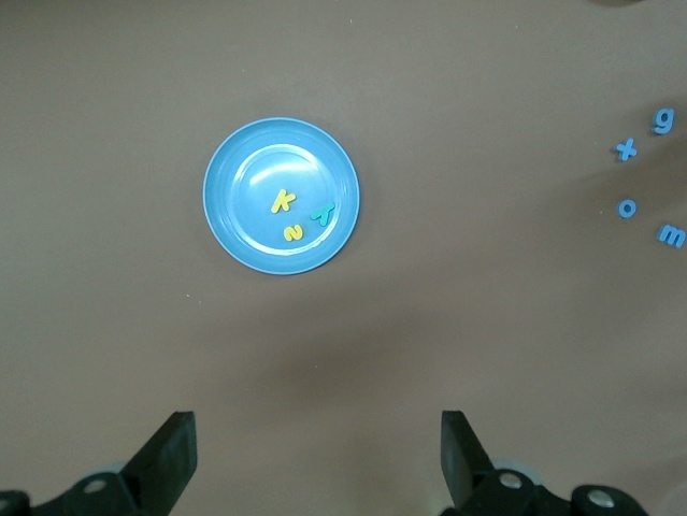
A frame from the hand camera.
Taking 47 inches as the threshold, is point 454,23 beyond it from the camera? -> No.
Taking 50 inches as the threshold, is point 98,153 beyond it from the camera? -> No.
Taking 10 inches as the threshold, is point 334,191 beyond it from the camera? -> Yes.
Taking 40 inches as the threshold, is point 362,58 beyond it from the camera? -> No.
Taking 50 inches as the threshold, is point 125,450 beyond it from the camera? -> No.
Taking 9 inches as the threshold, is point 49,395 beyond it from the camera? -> Yes.
